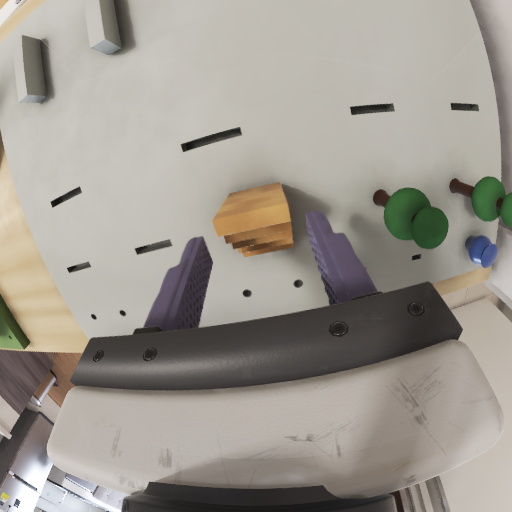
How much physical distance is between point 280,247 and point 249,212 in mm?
81

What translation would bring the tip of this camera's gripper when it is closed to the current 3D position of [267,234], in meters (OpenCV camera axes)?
(0.007, -0.003, 0.012)

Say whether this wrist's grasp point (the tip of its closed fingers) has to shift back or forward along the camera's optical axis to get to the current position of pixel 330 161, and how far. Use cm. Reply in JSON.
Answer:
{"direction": "forward", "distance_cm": 4.8}

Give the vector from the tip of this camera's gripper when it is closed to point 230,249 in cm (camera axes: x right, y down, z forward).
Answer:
(-2.4, 0.4, 8.6)

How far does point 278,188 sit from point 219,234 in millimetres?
63

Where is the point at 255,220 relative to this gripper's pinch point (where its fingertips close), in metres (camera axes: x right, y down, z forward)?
(-0.001, -0.010, -0.007)

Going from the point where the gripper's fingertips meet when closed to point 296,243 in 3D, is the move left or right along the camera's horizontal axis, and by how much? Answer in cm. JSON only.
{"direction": "right", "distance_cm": 3.6}

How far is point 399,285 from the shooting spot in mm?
250

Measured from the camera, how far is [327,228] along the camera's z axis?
0.404ft

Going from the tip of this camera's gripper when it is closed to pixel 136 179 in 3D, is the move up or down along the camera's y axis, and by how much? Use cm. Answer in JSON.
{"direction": "up", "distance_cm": 5.9}

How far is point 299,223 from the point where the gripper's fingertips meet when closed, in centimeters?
8.4

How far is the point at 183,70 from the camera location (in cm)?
17.0

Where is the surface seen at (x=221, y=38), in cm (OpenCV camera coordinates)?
(-2.8, -17.7, 15.7)

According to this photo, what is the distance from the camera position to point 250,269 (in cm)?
24.6

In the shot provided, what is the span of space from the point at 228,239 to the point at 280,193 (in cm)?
4.6

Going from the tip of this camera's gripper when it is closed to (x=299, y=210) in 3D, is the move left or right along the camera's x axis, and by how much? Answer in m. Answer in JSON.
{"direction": "right", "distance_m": 0.037}

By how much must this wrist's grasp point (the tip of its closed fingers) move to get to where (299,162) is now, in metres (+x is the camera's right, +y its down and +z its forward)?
(0.035, -0.067, 0.050)

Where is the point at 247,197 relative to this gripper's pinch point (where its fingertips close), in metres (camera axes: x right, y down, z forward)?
(-0.007, -0.031, 0.027)

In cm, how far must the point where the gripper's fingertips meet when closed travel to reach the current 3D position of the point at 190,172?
10.0

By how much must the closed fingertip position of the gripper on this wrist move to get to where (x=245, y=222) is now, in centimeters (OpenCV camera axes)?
(-0.6, -0.9, -0.7)
